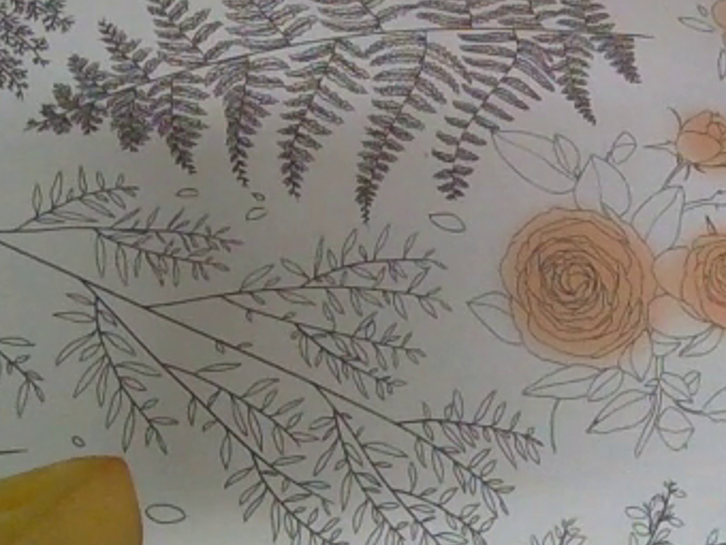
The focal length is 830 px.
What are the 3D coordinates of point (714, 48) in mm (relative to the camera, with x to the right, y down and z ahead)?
(102, -65, 226)

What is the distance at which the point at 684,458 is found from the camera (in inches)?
7.64

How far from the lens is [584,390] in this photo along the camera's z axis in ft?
0.647

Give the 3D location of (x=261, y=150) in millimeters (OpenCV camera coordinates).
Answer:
(-25, -30, 209)

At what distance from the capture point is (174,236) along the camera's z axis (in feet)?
0.663

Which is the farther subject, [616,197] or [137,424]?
[616,197]

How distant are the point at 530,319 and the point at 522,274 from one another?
11 millimetres

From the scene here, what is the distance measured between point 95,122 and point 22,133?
16 millimetres

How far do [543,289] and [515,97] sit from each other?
5.3 cm

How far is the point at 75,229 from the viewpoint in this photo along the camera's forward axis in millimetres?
201

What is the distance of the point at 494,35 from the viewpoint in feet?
0.730

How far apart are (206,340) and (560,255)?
0.087 metres

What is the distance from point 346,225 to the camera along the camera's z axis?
20.5 cm

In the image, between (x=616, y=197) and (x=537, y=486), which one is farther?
(x=616, y=197)

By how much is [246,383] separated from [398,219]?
0.052 metres

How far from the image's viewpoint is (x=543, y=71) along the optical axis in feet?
0.723

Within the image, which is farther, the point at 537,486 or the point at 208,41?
the point at 208,41

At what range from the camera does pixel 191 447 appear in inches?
7.47

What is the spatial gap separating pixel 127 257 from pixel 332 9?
84 mm

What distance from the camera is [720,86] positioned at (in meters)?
0.223

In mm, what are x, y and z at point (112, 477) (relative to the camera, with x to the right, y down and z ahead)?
(-27, 22, 97)
